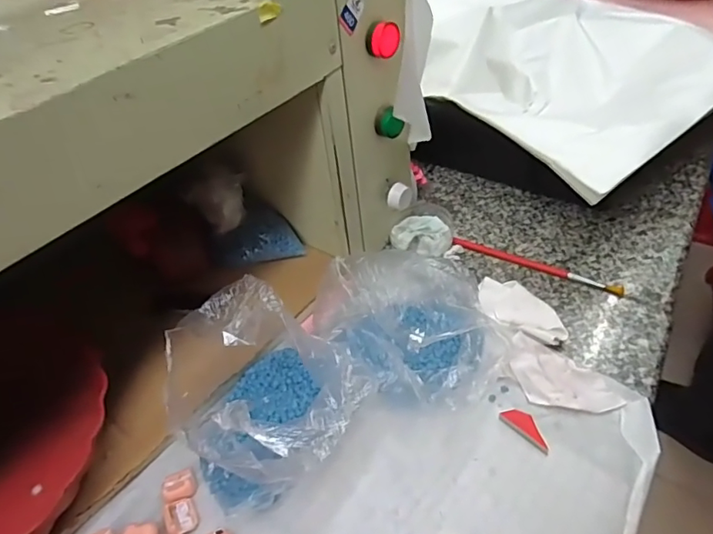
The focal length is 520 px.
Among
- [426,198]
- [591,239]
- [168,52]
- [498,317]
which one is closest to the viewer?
[168,52]

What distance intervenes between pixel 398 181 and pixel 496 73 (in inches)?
10.51

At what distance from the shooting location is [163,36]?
0.948 ft

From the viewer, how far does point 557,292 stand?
19.57 inches

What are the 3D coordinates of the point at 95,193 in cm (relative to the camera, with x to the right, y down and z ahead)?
(-14.2, -4.0, 27.7)

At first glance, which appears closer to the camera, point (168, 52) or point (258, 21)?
point (168, 52)

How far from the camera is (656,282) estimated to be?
0.50m

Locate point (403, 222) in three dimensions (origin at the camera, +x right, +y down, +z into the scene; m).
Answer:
(0.051, -0.048, 0.563)

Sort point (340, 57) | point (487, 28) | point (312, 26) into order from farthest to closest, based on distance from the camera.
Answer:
point (487, 28), point (340, 57), point (312, 26)

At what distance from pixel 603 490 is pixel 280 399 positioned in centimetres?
23.8

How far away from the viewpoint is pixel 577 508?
0.36 m

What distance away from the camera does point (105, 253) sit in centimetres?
46.8

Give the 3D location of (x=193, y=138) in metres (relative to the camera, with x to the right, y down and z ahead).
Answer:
(-0.101, -0.080, 0.316)

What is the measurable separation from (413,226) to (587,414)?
0.808 feet

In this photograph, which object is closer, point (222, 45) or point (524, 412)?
point (222, 45)

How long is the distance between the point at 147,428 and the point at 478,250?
13.89 inches

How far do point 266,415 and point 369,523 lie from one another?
108 millimetres

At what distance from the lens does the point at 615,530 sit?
0.35 metres

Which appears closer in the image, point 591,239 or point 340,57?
point 340,57

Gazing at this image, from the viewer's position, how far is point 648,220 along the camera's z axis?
22.26 inches

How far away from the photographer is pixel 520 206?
0.60m

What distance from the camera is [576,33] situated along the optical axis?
0.71m

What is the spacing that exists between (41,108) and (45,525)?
0.26m
